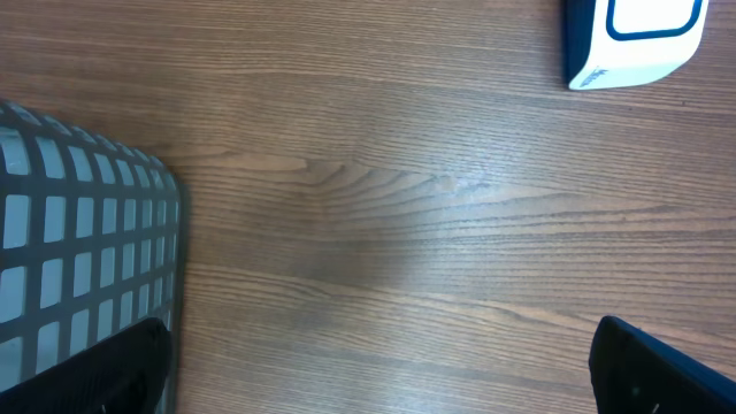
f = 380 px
End effector frame, image vertical: up or down toward the white barcode scanner at pixel <633, 41>?
up
How far in front of the tool tip does the white barcode scanner at pixel <633, 41> sit along the approach axis, ignoring sideways offset?
0.265 metres
left or right of the gripper, the white barcode scanner at pixel <633, 41>?
right
